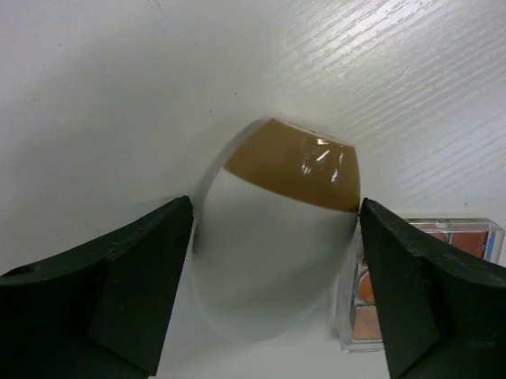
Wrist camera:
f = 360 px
I'm wondering whether the puff located at column 270, row 269 is less wide than 10 cm. Return a boolean. True
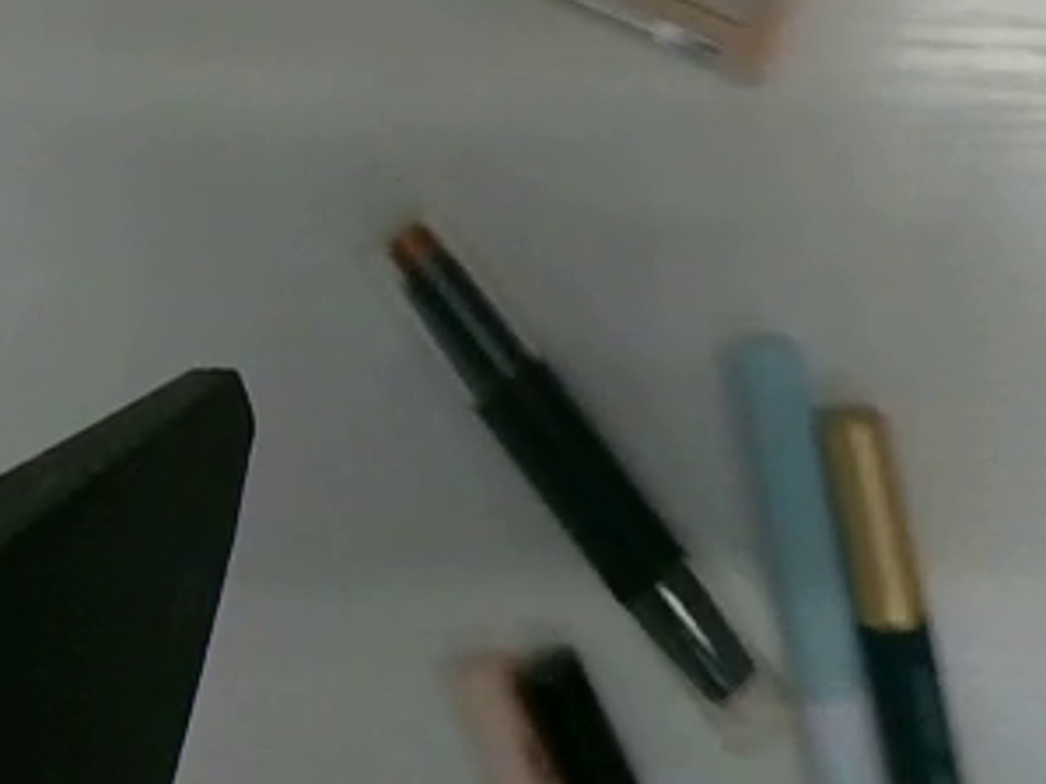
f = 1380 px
I'm wondering whether the black pencil located at column 571, row 463 is less wide than 3 cm. Return a boolean. True
